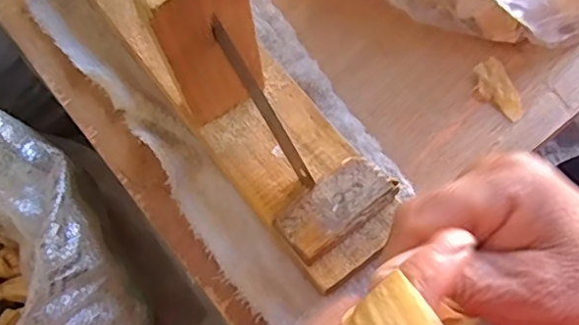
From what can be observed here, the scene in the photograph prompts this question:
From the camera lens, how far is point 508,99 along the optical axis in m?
0.328

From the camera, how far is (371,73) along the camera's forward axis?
340 millimetres

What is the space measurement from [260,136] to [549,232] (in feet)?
0.486

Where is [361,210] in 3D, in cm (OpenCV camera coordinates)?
(3.3, 2.3, 27.2)

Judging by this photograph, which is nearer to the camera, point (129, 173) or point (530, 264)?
point (530, 264)

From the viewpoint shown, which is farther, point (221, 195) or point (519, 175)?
point (221, 195)

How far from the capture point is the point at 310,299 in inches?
11.22

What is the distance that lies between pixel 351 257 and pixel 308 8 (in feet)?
0.534

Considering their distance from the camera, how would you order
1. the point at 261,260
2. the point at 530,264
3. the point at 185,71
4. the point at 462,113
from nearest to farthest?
the point at 530,264 < the point at 185,71 < the point at 261,260 < the point at 462,113

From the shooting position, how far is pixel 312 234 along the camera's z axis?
266 millimetres

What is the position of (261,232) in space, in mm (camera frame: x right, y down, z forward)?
(-15, 37, 299)

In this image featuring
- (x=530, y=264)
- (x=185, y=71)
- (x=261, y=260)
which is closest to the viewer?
(x=530, y=264)

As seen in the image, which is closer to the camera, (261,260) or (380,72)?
(261,260)

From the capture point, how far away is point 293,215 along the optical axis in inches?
10.64

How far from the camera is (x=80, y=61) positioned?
0.333 metres

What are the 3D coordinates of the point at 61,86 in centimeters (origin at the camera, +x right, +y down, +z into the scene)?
(-13.6, -4.5, 33.6)

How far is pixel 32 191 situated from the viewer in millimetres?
327

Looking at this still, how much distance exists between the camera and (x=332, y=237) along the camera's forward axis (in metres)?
0.266

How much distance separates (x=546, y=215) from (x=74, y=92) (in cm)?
26.1

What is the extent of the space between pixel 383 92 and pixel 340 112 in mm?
31

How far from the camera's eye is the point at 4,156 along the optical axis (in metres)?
0.327

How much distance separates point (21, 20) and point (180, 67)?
171mm

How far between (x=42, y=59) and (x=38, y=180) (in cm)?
7.5
